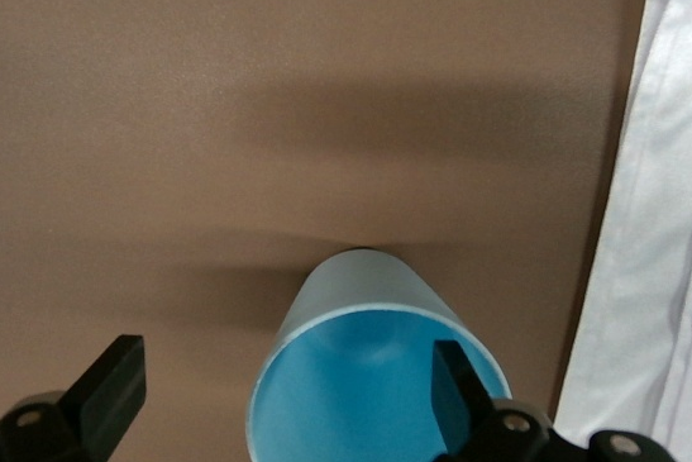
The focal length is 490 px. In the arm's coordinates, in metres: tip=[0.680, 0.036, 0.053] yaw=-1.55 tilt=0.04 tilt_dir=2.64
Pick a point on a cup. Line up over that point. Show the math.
Cup: pixel (339, 404)
Going straight down, the gripper lands at: (299, 301)
Error right in the image: about 0.017 m
Error up in the image: about -0.031 m
Image right, in the arm's axes = (cos(yaw), sin(yaw)) = (cos(-1.55), sin(-1.55)) = (0.021, -1.000)
Image up, in the arm's axes = (-sin(yaw), cos(yaw)) = (1.000, 0.021)
Move = error right * image right + error up * image up = 0.017 * (0.021, -1.000) + (-0.031) * (1.000, 0.021) = (-0.031, -0.018) m
Goal = tip + move = (0.680, 0.036) + (-0.031, -0.018) = (0.649, 0.018) m
Length of the move = sqrt((-0.031)^2 + (-0.018)^2) = 0.036 m
Lined up to begin with (within 0.02 m)? 0.036 >= 0.02, so no
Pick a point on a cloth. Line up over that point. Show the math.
Cloth: pixel (643, 374)
Going straight down, the gripper lands at: (299, 301)
Error right in the image: about 0.154 m
Error up in the image: about -0.036 m
Image right, in the arm's axes = (cos(yaw), sin(yaw)) = (cos(-1.55), sin(-1.55)) = (0.021, -1.000)
Image up, in the arm's axes = (-sin(yaw), cos(yaw)) = (1.000, 0.021)
Move = error right * image right + error up * image up = 0.154 * (0.021, -1.000) + (-0.036) * (1.000, 0.021) = (-0.033, -0.155) m
Goal = tip + move = (0.680, 0.036) + (-0.033, -0.155) = (0.647, -0.119) m
Length of the move = sqrt((-0.033)^2 + (-0.155)^2) = 0.158 m
Lined up to begin with (within 0.02 m)? 0.158 >= 0.02, so no
